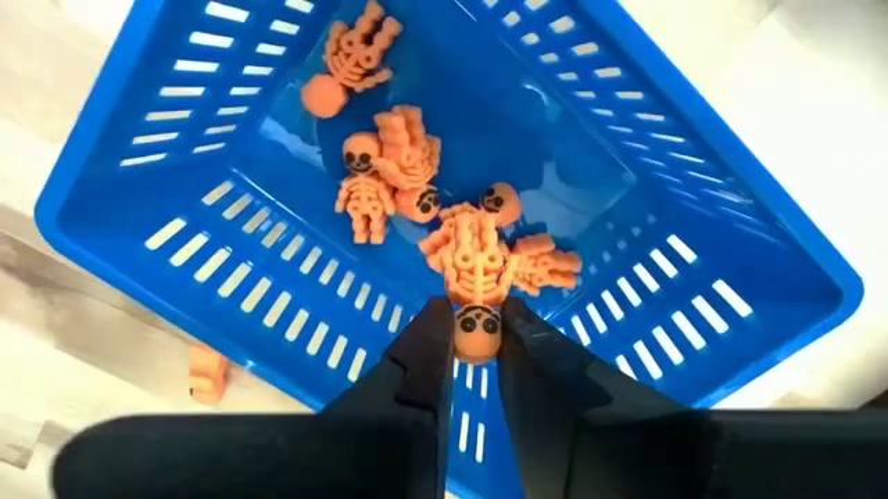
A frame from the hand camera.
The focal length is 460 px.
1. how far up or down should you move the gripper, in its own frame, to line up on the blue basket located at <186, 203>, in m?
up by 0.022 m
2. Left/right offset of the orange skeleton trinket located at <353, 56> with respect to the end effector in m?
left by 0.036 m
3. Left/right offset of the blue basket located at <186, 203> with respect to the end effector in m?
left by 0.085 m
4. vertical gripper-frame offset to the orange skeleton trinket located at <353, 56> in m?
up by 0.061 m
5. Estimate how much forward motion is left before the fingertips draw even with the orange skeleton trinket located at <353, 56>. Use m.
0.042 m
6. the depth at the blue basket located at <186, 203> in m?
0.131 m
